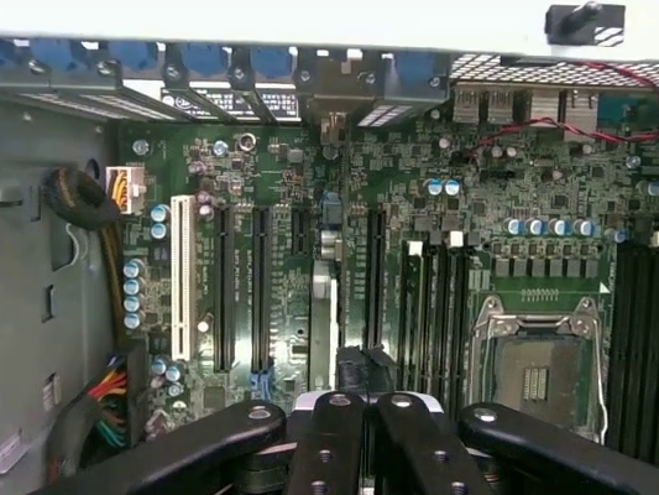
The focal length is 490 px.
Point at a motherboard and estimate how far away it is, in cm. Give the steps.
Location: (432, 241)
Opposite edges: (125, 263), (615, 267)
Span in the image = √((615 − 125)² + (267 − 263)²) = 490 px
Real span ≈ 27.1 cm
Depth = focal length × real span / span in the image = 490 × 27.1 / 490 = 27.1 cm
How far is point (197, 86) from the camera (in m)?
0.15
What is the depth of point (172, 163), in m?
0.26
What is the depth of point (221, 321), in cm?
26.4
